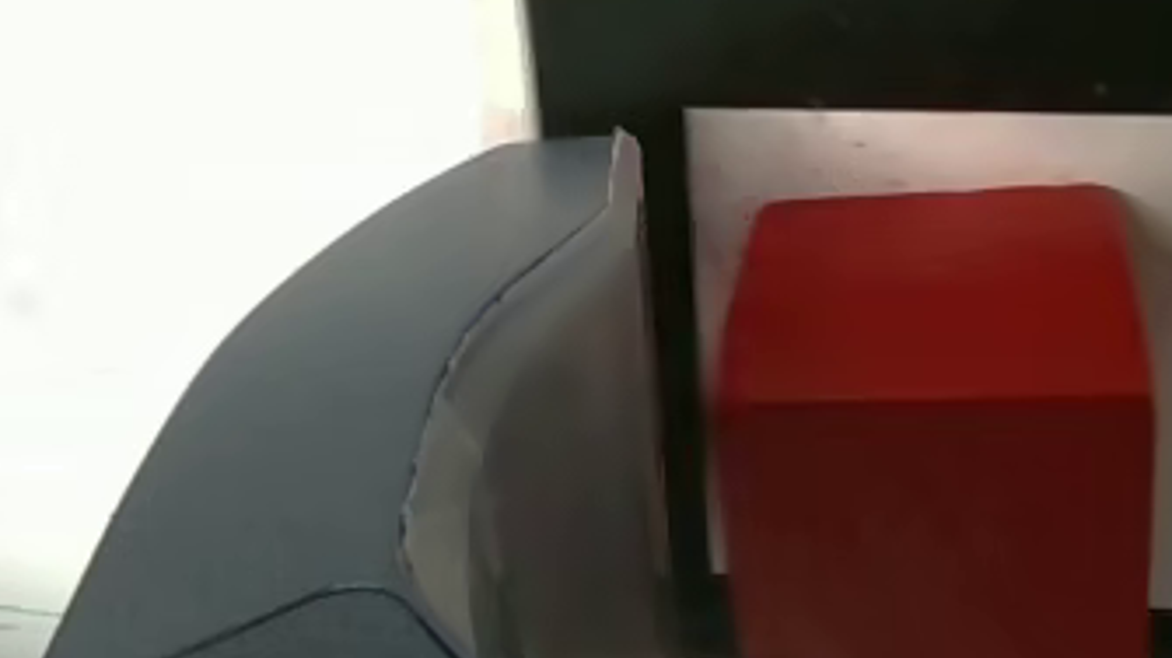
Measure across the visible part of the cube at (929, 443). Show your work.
Real size ≈ 3.9 cm
Opposite edges: (715, 452), (1152, 434)
Size in the image = √((1152 − 715)² + (452 − 434)²) = 437 px
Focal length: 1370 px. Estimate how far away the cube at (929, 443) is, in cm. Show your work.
Distance = focal length × real size / size in the image = 1370 × 3.9 / 437 = 12.2 cm
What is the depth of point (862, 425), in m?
0.12
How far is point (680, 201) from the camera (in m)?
0.16
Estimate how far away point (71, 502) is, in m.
0.21
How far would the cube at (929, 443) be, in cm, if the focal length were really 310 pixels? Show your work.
Distance = focal length × real size / size in the image = 310 × 3.9 / 437 = 2.8 cm
